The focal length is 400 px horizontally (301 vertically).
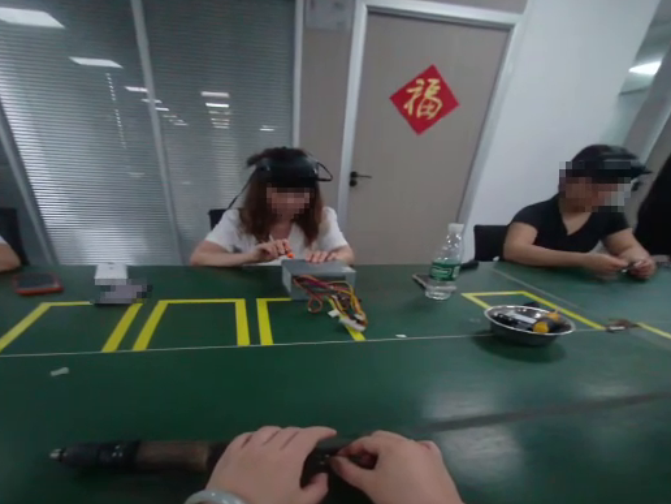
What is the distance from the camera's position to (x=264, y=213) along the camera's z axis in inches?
49.13

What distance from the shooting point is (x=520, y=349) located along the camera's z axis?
71.7 centimetres

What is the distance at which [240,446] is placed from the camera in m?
0.321

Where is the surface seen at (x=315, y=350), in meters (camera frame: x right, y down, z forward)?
(-0.035, 0.225, 0.667)

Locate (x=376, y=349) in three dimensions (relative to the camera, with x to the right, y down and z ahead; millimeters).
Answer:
(74, 227, 688)

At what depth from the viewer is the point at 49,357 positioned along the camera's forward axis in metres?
0.596

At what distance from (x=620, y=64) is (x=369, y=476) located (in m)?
3.657

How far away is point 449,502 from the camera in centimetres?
27.6

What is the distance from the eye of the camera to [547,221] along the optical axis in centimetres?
157.5

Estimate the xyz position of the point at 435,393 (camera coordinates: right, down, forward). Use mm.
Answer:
(148, 271, 544)

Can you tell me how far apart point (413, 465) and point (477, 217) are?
3.065 m

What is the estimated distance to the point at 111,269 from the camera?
103.3cm

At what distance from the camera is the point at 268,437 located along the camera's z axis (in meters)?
0.329

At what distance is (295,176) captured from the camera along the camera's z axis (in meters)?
1.219
